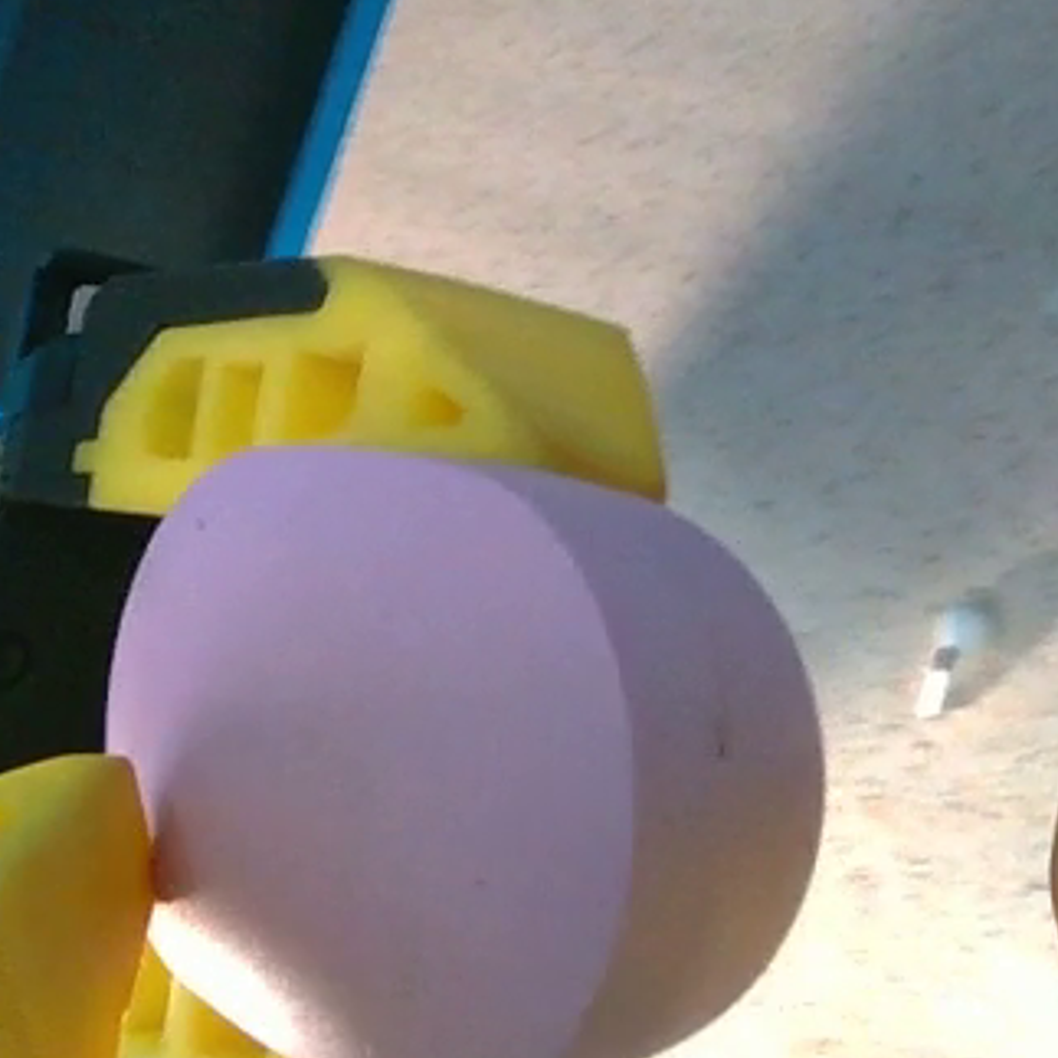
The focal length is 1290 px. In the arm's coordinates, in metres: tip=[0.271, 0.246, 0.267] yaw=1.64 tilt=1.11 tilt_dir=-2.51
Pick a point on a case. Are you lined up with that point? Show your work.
Case: at (466, 745)
Going straight down, the gripper lands at: (603, 823)
Offset right in the picture ≈ 0.010 m (as if seen from straight overhead; perspective puts the point's pixel left of the landing spot)
Offset up in the picture ≈ 0.003 m
Picture right, in the arm's axes = (cos(yaw), sin(yaw)) = (cos(1.64), sin(1.64)) = (-0.069, 0.998)
Picture up, in the arm's axes = (-sin(yaw), cos(yaw)) = (-0.998, -0.069)
Move = offset right * picture right + offset up * picture up = 0.010 * (-0.069, 0.998) + 0.003 * (-0.998, -0.069) = (-0.004, 0.010) m
Target = tip + move = (0.271, 0.246) + (-0.004, 0.010) = (0.267, 0.256) m
Length of the move = sqrt((-0.004)^2 + 0.010^2) = 0.011 m
Lined up (within 0.02 m)? 0.011 < 0.02, so yes
